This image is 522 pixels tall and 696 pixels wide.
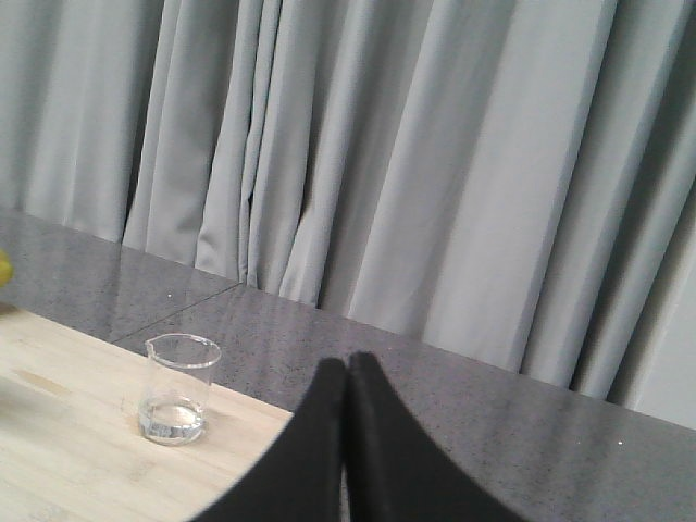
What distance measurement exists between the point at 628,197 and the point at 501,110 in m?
0.191

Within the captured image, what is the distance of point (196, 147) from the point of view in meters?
0.796

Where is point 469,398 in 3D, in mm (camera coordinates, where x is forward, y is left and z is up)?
(600, -132, -168)

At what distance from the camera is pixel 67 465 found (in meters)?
0.316

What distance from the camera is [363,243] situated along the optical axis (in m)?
0.766

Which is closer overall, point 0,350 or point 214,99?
point 0,350

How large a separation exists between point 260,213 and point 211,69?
0.738 feet

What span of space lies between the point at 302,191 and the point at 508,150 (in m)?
0.292

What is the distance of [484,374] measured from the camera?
68.5 centimetres

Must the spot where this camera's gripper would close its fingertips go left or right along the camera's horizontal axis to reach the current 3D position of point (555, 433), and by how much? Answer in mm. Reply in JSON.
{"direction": "right", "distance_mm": 215}

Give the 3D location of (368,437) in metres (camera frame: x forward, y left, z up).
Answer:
(0.082, -0.002, -0.029)

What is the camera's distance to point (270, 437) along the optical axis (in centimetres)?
39.6

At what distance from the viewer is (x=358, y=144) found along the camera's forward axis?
0.744 metres

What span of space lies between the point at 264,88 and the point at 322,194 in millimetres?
165

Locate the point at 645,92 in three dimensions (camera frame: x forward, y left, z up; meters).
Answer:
(0.637, -0.348, 0.185)

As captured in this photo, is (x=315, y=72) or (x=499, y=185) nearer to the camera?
(x=499, y=185)

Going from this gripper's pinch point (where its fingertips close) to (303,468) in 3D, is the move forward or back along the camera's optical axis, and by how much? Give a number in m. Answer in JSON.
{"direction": "back", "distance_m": 0.044}

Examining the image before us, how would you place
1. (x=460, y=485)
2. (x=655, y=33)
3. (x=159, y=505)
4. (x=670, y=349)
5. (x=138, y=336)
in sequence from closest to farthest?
(x=460, y=485), (x=159, y=505), (x=138, y=336), (x=655, y=33), (x=670, y=349)

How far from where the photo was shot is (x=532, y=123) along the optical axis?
674mm

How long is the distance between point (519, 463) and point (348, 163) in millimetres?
437

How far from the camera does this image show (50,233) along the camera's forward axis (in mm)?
797

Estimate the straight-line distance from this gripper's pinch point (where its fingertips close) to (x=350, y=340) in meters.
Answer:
0.570

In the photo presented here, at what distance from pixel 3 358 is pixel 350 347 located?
36.6 cm

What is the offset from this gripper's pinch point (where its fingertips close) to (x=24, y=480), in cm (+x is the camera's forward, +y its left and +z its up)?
(17.8, 18.1, -9.6)

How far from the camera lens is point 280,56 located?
723mm

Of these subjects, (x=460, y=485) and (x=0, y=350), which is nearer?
(x=460, y=485)

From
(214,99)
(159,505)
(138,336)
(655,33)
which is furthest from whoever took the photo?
(214,99)
